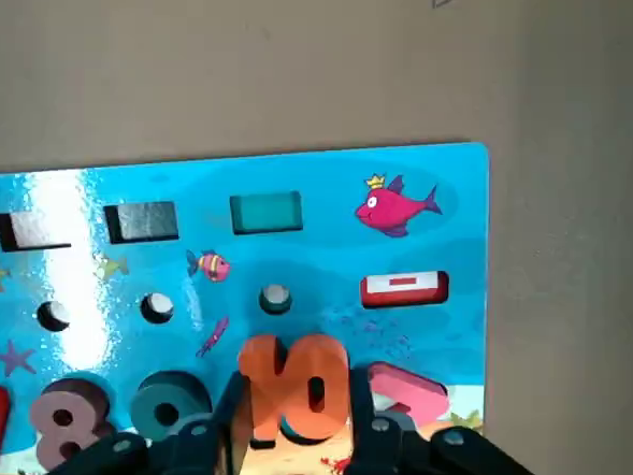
What depth does the camera see the surface at column 97, row 139 at? Give it in inches. Just the number.
5.8
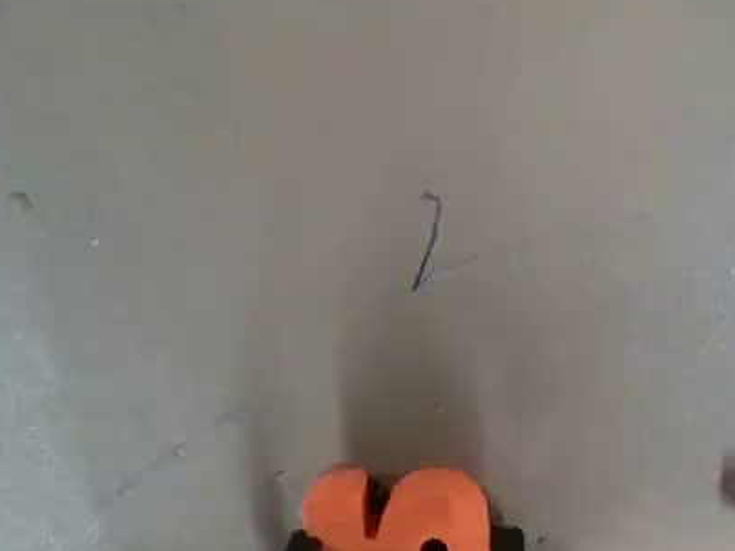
What depth does the camera see the surface at column 650, row 420 at? Give it in inches. Just the number.
5.8
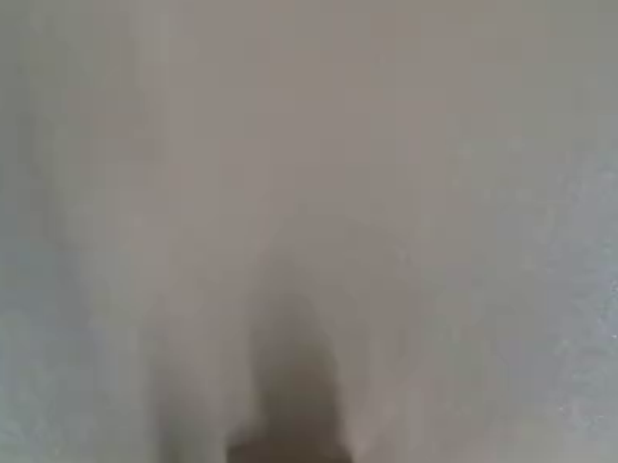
What depth does the camera see the surface at column 3, row 440 at? Give it in inches. Just the number.
6.3
